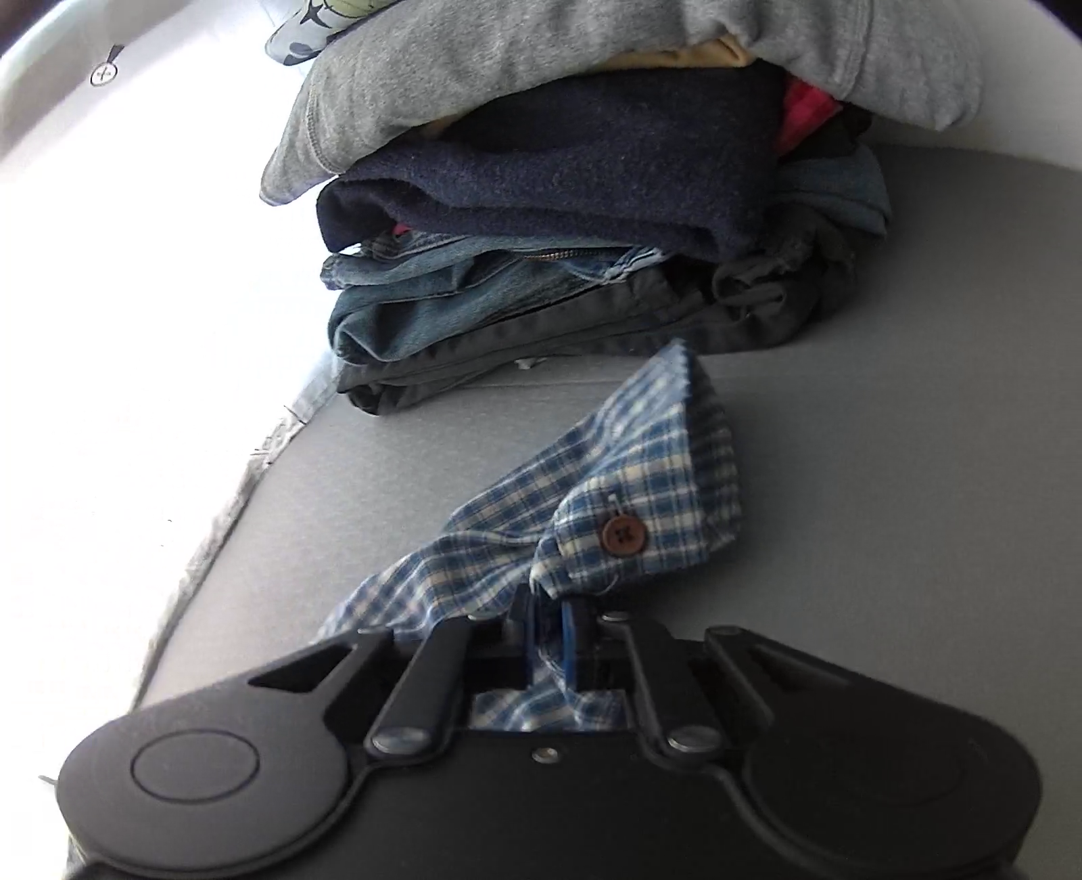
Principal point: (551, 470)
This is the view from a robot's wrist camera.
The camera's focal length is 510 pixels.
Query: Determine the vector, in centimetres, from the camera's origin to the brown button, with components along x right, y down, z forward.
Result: (1.9, 1.7, 13.7)
